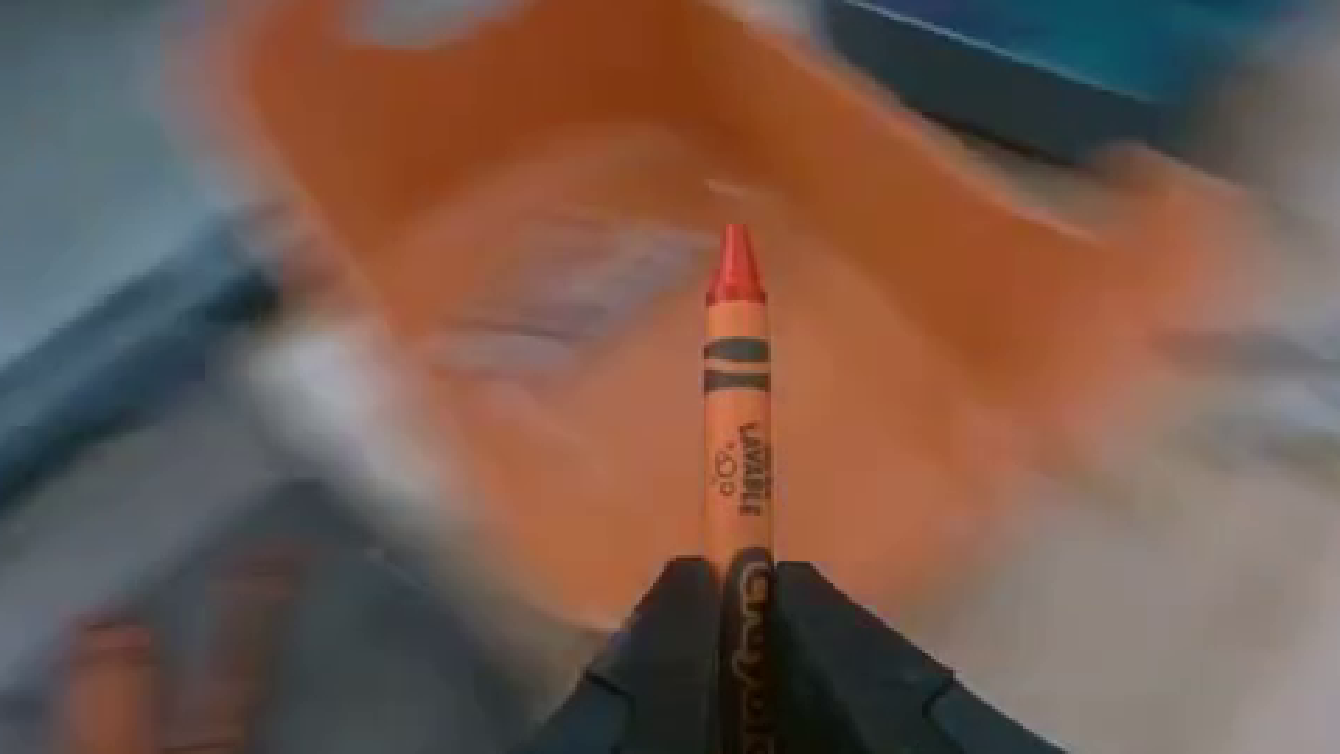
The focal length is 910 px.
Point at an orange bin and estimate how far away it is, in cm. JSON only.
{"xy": [520, 116], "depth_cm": 37.2}
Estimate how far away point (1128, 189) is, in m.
0.362
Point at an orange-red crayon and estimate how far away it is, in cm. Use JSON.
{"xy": [738, 340], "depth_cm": 10.1}
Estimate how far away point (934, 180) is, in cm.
28.5
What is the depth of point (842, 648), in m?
0.081
